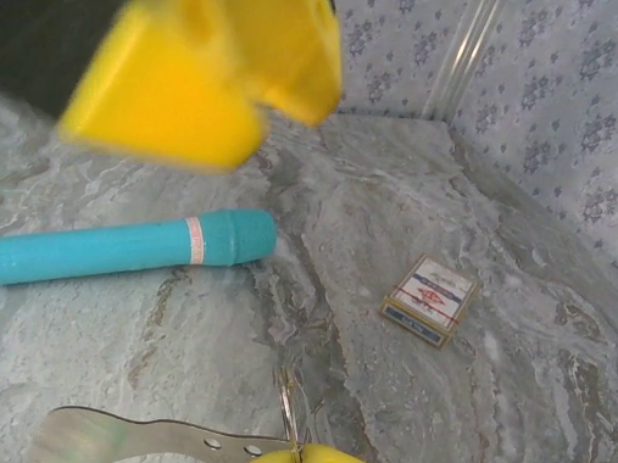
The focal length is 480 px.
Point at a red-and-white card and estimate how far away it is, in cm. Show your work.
Location: (428, 301)
Opposite edges: (400, 282), (460, 317)
Apparent size = √((460 − 400)² + (317 − 282)²) = 69 px
Actual size ≈ 5.6 cm
Depth = focal length × actual size ÷ apparent size = 480 × 5.6 ÷ 69 = 39.0 cm
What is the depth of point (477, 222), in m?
0.547
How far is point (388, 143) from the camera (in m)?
0.657
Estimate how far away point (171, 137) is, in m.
0.097
